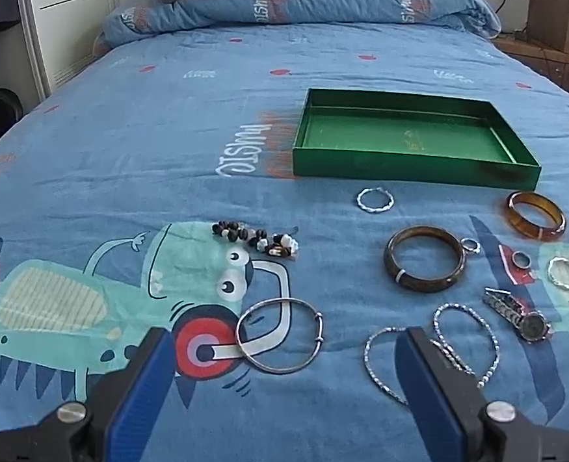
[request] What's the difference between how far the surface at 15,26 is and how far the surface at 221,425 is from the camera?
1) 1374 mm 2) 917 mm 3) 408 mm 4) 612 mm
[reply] 2) 917 mm
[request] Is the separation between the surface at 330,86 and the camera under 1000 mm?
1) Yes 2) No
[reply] 1) Yes
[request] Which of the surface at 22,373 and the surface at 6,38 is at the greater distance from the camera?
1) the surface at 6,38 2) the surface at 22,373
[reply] 1) the surface at 6,38
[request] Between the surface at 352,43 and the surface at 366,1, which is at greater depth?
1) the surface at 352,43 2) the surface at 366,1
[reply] 2) the surface at 366,1
